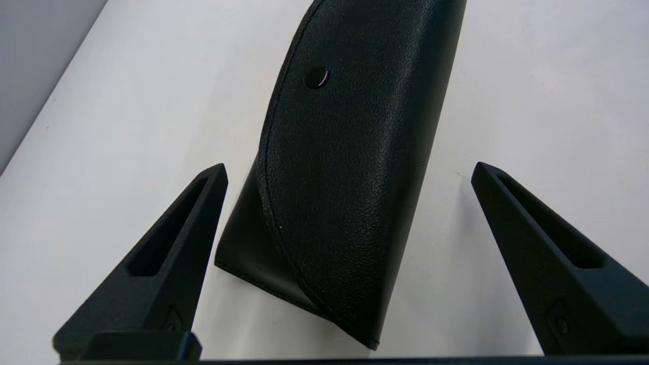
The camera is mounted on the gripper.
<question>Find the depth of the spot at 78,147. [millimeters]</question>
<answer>167 mm</answer>
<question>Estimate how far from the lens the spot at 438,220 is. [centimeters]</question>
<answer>14.8 cm</answer>
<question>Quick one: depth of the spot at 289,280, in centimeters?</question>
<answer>12.5 cm</answer>
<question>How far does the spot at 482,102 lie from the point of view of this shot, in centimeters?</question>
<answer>16.1 cm</answer>
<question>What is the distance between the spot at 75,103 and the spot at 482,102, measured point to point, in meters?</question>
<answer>0.213 m</answer>
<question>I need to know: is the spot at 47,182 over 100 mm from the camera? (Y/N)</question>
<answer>Y</answer>
